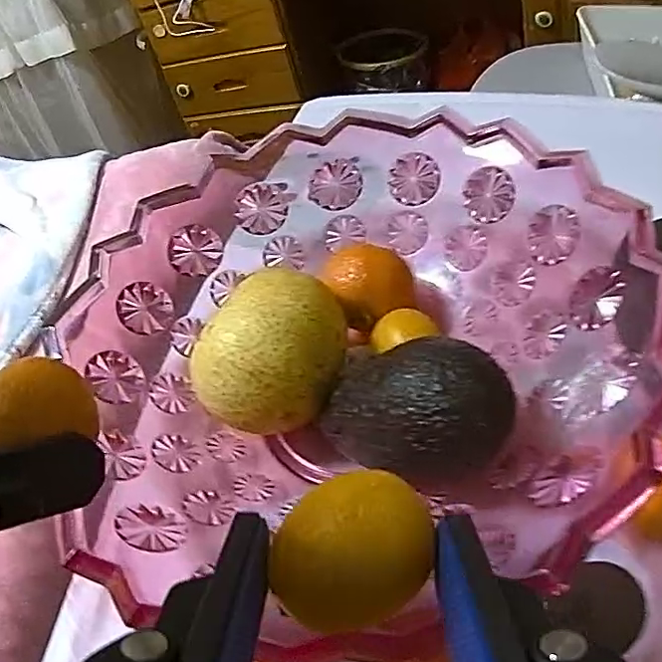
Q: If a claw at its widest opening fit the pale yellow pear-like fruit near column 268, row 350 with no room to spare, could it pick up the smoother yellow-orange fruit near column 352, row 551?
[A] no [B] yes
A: B
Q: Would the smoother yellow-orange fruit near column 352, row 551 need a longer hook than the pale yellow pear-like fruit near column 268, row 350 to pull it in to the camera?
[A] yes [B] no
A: B
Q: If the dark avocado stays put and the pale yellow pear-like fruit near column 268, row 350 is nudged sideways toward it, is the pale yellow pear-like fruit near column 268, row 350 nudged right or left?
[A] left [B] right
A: B
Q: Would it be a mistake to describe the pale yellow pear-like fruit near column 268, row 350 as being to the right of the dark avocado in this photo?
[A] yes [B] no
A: A
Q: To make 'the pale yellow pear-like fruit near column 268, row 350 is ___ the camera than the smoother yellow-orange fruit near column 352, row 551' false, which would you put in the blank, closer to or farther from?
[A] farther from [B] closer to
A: B
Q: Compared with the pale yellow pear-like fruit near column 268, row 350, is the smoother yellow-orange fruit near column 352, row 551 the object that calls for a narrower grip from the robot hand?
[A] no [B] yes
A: B
